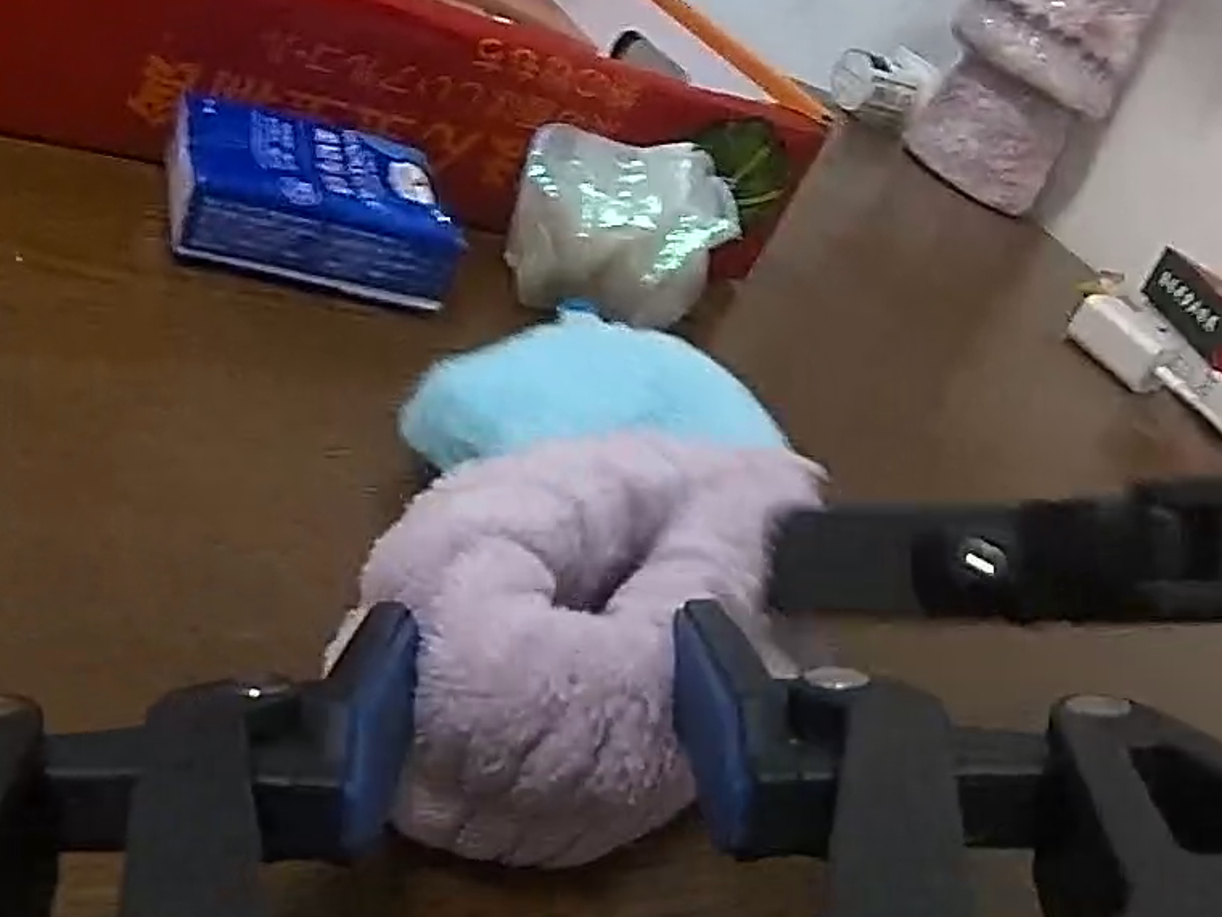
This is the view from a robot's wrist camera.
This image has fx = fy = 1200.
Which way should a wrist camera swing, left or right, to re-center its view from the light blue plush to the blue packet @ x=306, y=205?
left
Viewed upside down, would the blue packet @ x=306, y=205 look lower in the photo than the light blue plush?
yes
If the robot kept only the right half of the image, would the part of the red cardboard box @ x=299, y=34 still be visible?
no
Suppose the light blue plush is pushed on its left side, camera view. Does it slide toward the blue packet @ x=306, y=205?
no
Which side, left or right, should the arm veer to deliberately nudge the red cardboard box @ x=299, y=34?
left
